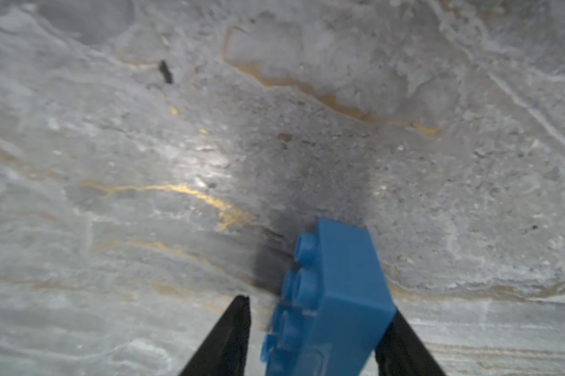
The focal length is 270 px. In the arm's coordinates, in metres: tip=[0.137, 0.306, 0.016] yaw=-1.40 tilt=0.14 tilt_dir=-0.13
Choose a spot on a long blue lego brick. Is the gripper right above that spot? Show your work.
Long blue lego brick: at (332, 296)
Spot straight below the gripper: (315, 311)
Gap right in the picture ≈ 0.003 m
Gap up in the picture ≈ 0.025 m
Picture right, in the arm's axes = (cos(yaw), sin(yaw)) = (cos(-1.40), sin(-1.40)) = (0.170, -0.985)
Picture up, in the arm's axes = (-sin(yaw), cos(yaw)) = (0.985, 0.170)
Move = gap right * picture right + gap up * picture up = 0.003 * (0.170, -0.985) + 0.025 * (0.985, 0.170) = (0.025, 0.001) m
New position = tip + move = (0.137, 0.306) + (0.025, 0.001) = (0.162, 0.307) m
Distance to move = sqrt(0.025^2 + 0.001^2) = 0.025 m
Lined up (within 0.02 m)? 0.025 >= 0.02, so no
